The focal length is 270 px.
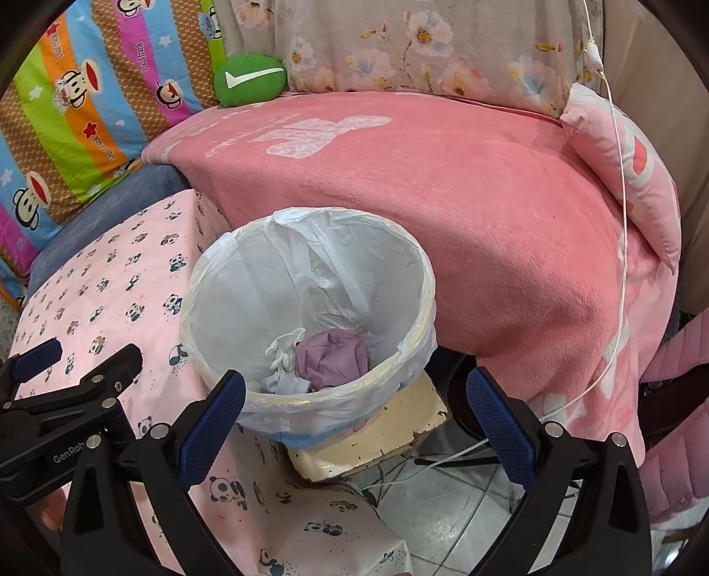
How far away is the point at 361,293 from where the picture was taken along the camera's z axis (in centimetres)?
39.0

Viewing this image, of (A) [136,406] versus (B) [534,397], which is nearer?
(A) [136,406]

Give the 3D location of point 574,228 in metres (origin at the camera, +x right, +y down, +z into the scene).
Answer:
(0.260, -0.083, 0.243)

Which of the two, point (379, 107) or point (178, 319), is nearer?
point (178, 319)

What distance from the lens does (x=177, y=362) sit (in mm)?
211

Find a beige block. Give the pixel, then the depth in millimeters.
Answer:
(386, 439), 381 millimeters

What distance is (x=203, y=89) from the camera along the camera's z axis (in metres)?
0.836

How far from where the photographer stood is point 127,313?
0.256m

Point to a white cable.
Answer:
[625, 236]

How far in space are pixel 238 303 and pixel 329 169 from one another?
8.41 inches

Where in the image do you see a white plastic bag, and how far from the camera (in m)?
(248, 284), 0.334 m

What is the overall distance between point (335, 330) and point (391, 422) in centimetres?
17.0

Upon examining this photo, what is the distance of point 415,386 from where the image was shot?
43.2 cm

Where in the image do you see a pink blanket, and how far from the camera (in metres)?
[465, 200], 0.279 metres

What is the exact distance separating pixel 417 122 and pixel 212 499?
2.146ft

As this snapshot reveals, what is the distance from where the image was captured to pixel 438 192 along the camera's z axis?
291mm

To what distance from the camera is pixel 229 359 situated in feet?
0.974

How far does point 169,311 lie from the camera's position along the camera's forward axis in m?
0.252

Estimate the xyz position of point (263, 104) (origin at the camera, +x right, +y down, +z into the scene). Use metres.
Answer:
(-0.351, -0.737, 0.811)

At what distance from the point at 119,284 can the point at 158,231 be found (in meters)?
0.121
